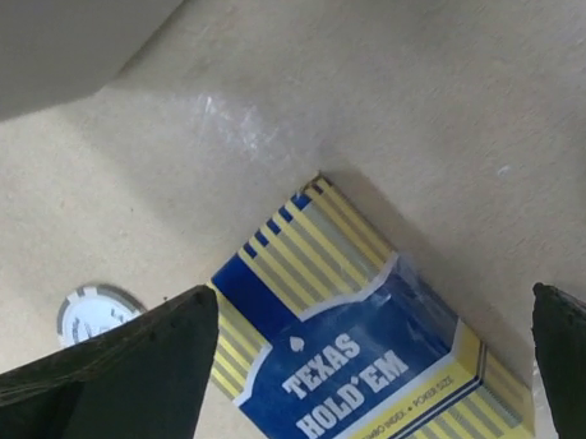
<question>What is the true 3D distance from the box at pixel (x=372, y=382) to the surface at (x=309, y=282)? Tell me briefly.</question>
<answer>Roughly 3.3 cm.</answer>
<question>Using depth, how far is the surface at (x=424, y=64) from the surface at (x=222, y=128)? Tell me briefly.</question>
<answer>Around 6.3 cm.</answer>
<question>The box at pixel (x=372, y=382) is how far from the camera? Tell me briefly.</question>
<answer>The camera is 15.3 cm from the box at pixel (x=372, y=382).</answer>
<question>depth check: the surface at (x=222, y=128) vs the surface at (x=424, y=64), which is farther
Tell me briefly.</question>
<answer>That would be the surface at (x=222, y=128).</answer>
